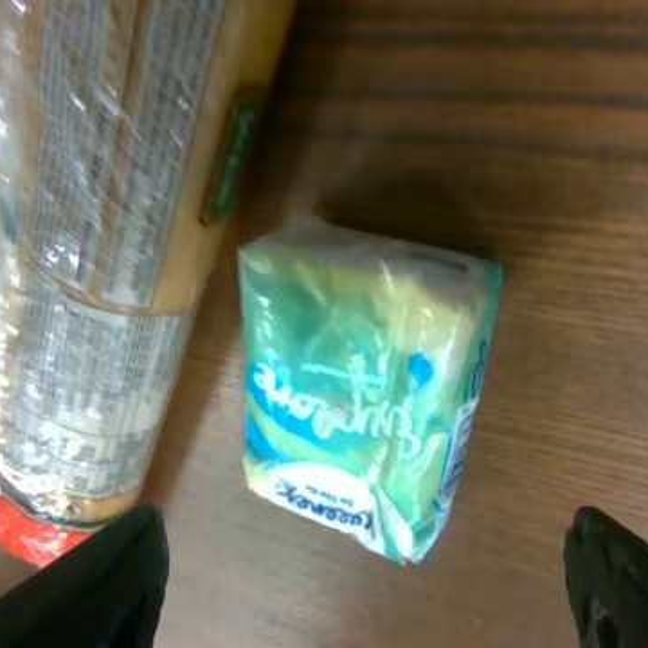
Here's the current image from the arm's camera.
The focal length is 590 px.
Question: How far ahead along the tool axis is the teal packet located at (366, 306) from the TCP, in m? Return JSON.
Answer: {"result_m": 0.037}

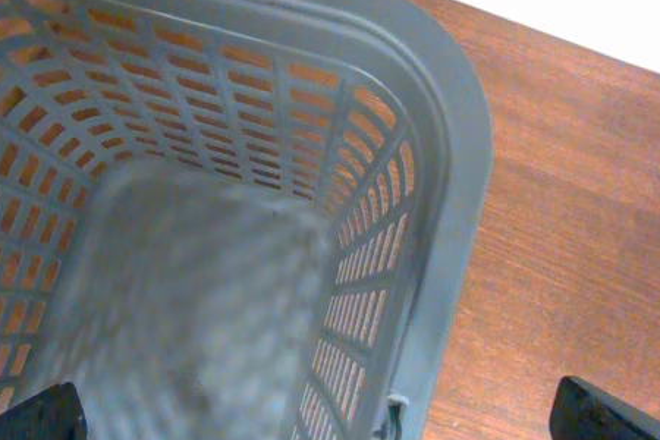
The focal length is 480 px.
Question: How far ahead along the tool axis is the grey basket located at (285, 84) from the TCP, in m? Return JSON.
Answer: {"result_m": 0.182}

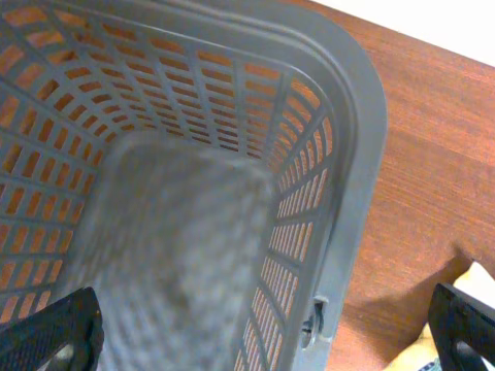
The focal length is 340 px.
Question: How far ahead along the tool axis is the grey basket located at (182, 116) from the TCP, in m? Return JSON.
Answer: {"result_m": 0.287}

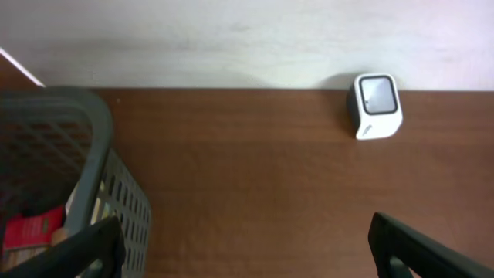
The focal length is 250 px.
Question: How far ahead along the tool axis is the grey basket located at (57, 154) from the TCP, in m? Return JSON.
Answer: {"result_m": 0.253}

